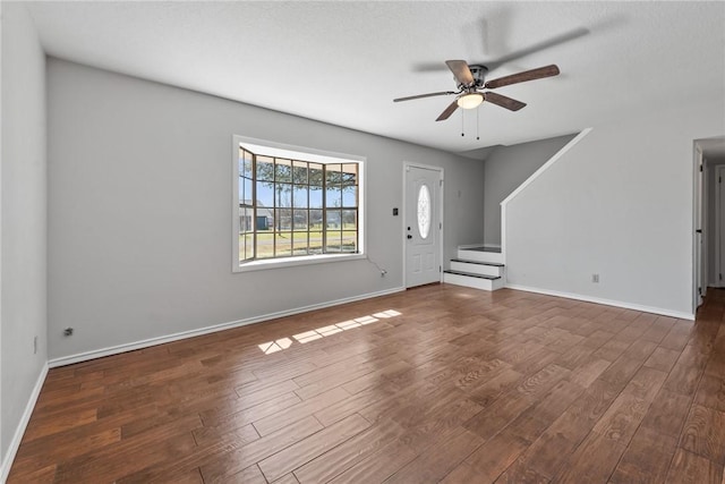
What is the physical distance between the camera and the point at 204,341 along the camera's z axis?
128 inches

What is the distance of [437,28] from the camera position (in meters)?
2.29

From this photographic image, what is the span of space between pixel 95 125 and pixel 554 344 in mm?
4633

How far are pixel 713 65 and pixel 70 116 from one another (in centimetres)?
552

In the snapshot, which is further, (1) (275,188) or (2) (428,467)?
(1) (275,188)

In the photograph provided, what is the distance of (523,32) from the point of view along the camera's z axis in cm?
233

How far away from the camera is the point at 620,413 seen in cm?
201

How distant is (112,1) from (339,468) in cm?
300

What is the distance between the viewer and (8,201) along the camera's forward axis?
1708mm

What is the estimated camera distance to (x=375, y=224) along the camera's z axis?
201 inches

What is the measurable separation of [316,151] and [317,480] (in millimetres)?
3678

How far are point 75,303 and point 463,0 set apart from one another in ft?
12.3

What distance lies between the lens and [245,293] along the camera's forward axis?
3762 millimetres

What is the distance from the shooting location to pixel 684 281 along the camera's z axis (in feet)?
12.9

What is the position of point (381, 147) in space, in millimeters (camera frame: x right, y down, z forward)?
(295, -1485, 5137)

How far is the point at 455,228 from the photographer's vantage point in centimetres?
646

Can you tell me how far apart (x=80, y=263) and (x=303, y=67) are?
2.55 metres

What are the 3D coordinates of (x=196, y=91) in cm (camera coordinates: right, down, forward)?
(-170, -154, 333)

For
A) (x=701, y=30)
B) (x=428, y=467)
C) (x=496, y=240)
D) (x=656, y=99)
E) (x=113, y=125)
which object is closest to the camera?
(x=428, y=467)

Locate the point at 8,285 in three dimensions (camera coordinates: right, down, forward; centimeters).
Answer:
(-185, 23, 170)

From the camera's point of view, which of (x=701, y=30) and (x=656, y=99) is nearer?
(x=701, y=30)

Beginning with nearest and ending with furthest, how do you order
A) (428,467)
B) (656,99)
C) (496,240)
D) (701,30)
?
(428,467) < (701,30) < (656,99) < (496,240)

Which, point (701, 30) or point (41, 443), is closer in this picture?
point (41, 443)
